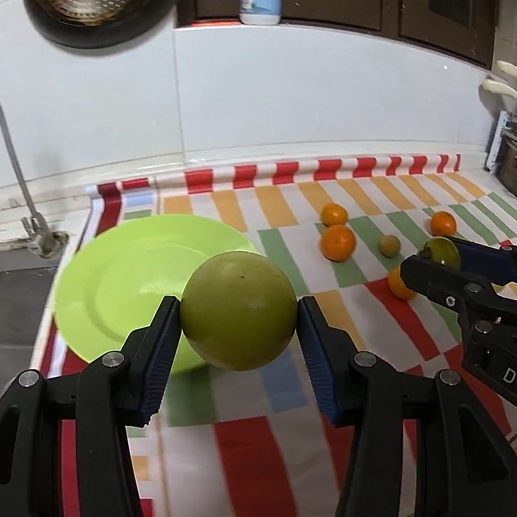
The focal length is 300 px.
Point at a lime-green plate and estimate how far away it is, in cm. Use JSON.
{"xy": [126, 281], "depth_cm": 29.5}
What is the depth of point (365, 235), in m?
0.360
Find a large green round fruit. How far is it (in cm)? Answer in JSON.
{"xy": [240, 310], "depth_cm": 9.7}
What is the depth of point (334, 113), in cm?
43.5
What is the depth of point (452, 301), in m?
0.105
